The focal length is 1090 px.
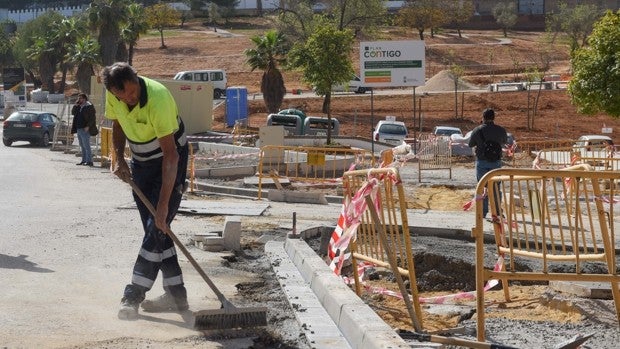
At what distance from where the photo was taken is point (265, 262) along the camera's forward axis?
10602 millimetres

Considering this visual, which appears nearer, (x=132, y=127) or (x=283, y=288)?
(x=132, y=127)

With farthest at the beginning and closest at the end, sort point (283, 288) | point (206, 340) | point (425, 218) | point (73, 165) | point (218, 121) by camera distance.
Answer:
point (218, 121), point (73, 165), point (425, 218), point (283, 288), point (206, 340)

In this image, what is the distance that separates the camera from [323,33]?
49312mm

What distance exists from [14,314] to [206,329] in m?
1.27

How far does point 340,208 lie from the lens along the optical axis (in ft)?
60.2

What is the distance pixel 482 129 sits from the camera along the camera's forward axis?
1603cm

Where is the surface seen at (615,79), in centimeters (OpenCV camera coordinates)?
(830, -258, 2962)

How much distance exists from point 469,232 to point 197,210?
13.4ft

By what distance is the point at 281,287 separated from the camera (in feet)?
28.6

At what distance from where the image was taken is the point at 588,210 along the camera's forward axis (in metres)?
8.06

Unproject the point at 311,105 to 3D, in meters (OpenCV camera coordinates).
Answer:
(0.09, -4.27, 67.38)

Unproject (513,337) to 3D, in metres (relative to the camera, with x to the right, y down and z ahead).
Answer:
(1.37, 1.10, 7.34)

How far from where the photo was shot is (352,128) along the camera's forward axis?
5566 centimetres

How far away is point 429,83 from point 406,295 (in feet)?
232

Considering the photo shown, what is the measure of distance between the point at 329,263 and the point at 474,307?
211 centimetres

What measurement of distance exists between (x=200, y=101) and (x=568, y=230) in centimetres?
3369

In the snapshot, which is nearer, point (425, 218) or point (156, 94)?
point (156, 94)

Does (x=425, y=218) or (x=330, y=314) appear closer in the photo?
(x=330, y=314)

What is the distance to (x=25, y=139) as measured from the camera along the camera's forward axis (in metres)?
36.5

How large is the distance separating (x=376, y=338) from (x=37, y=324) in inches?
87.2

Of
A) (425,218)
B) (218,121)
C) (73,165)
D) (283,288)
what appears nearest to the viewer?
(283,288)

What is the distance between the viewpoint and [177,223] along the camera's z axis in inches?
555
